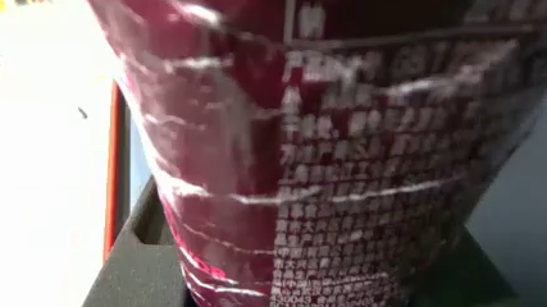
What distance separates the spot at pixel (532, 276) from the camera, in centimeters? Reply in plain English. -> The spot at pixel (532, 276) appears at a camera distance of 19.4 cm.
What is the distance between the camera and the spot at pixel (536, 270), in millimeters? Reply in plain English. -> The spot at pixel (536, 270) appears at a camera distance of 196 mm.
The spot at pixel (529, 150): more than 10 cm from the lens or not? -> Yes
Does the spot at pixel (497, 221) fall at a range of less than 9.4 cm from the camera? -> No
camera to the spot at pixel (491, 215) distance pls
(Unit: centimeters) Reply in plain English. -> The distance from the camera to the spot at pixel (491, 215) is 21.2 cm.
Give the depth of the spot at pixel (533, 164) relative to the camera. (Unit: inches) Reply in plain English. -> The estimated depth of the spot at pixel (533, 164) from the camera is 9.0 in.
